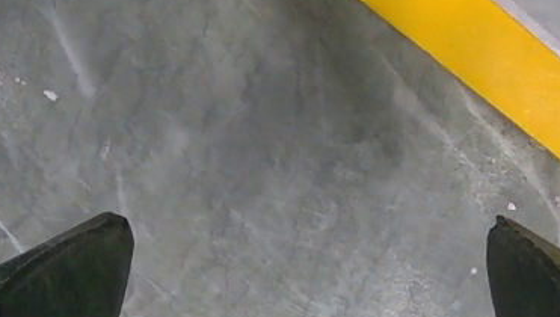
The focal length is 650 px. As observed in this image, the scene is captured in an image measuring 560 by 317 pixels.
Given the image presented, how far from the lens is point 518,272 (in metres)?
0.121

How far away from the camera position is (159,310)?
199 millimetres

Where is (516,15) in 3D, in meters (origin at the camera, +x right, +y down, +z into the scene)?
(0.065, -0.039, 0.173)

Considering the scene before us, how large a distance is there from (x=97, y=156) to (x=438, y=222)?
101 mm

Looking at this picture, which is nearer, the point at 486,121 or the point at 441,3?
the point at 441,3

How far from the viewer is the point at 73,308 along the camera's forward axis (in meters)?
0.121

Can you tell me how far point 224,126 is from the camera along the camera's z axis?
18.6cm

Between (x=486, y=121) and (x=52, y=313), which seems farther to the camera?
(x=486, y=121)

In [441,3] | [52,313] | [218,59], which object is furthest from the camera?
[218,59]

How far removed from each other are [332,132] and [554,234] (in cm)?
7.7

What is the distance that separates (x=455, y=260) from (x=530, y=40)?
0.071m

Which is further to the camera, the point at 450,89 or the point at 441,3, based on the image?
the point at 450,89

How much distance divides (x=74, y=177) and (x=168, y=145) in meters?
0.028

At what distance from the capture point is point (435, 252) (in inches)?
7.72

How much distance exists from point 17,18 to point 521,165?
148 mm

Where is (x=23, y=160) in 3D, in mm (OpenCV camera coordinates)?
(-71, 1, 188)

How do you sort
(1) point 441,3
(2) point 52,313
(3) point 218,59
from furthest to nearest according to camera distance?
(3) point 218,59 > (1) point 441,3 > (2) point 52,313

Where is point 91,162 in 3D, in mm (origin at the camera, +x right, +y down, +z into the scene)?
(-53, 1, 188)

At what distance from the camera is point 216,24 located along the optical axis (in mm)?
179

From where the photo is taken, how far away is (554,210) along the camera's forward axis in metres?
0.193

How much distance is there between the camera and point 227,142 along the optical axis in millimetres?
187

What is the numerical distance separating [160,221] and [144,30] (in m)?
0.054

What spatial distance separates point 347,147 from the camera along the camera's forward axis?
0.616 feet
